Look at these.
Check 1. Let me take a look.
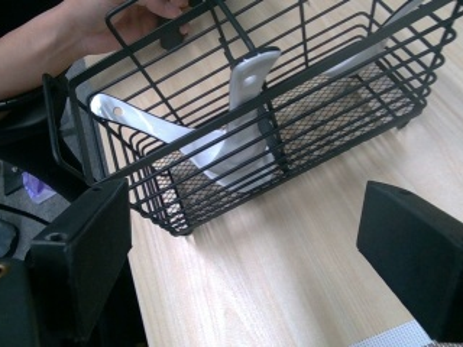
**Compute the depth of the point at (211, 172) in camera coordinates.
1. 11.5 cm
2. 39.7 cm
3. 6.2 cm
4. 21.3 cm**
4

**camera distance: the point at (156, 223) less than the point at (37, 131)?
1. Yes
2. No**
1

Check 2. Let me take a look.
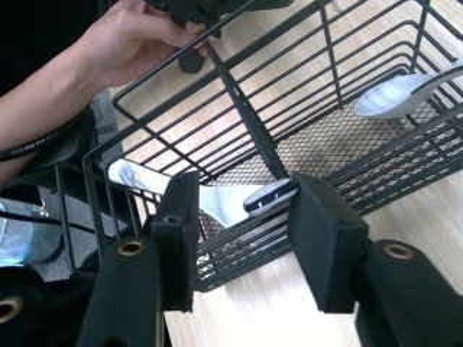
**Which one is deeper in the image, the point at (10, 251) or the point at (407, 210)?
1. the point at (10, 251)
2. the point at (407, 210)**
1

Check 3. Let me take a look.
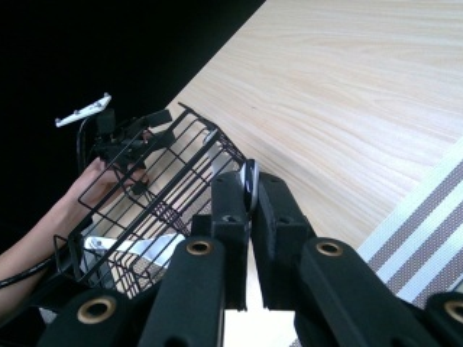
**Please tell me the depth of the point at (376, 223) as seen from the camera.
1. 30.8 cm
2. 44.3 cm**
1

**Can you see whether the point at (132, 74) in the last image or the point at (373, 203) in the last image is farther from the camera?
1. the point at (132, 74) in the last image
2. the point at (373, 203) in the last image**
1

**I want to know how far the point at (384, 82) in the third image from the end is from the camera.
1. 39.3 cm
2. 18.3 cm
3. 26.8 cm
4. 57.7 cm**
3

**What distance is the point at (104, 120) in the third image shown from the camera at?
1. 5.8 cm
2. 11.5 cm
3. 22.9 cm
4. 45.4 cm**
4

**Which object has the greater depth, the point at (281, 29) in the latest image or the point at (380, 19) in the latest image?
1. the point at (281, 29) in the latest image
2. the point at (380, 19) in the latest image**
1

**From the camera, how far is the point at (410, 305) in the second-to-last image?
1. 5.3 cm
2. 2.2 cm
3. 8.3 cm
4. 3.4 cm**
1

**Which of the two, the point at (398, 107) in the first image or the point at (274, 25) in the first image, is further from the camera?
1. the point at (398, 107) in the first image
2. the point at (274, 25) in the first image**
2

